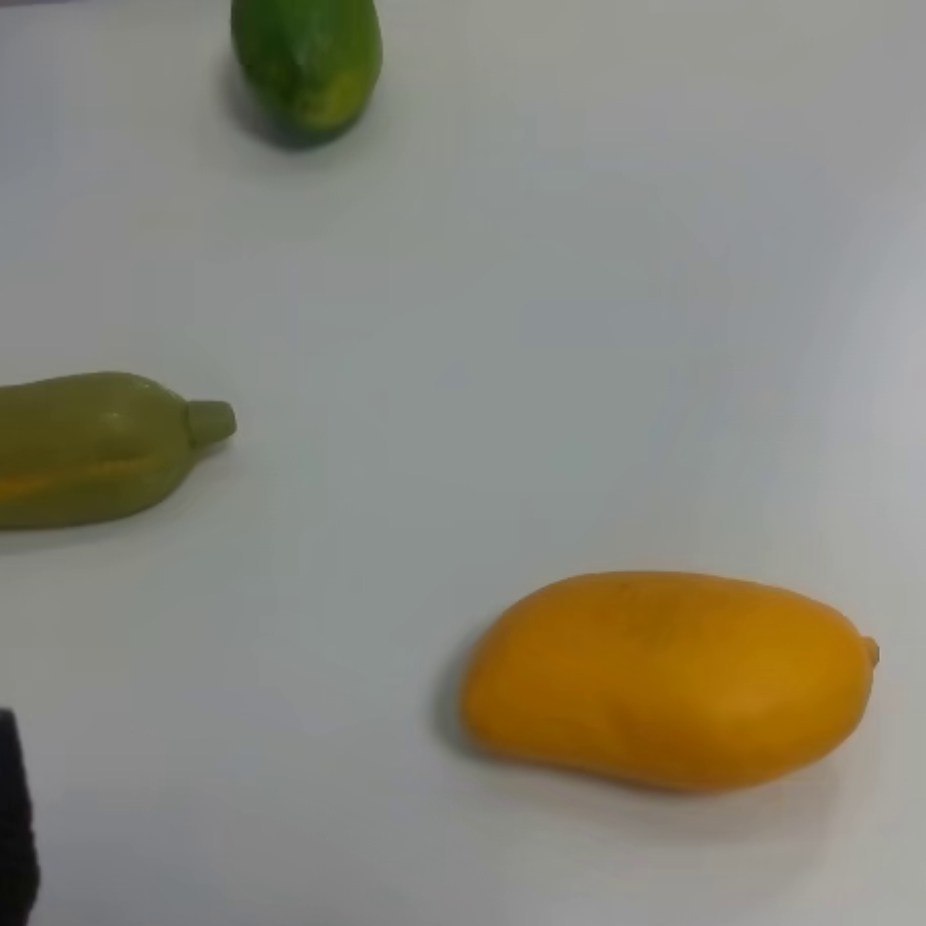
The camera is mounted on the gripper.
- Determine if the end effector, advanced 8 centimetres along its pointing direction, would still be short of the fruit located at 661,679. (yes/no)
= yes
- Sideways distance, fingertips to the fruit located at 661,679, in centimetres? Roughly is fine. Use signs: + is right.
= +4
